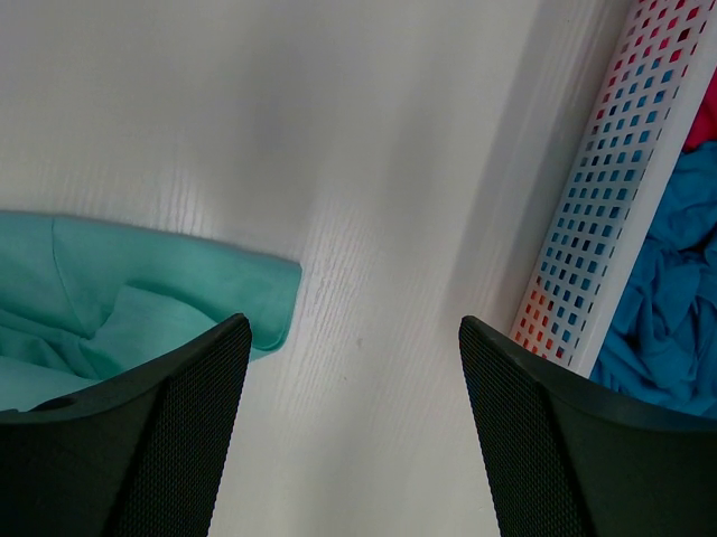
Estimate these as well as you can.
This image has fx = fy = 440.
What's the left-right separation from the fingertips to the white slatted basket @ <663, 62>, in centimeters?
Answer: 16.1 centimeters to the right
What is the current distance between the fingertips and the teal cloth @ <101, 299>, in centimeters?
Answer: ~17.7 centimeters
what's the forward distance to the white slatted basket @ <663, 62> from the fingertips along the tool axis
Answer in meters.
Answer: ~0.148 meters
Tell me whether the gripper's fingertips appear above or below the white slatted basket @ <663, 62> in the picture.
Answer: below
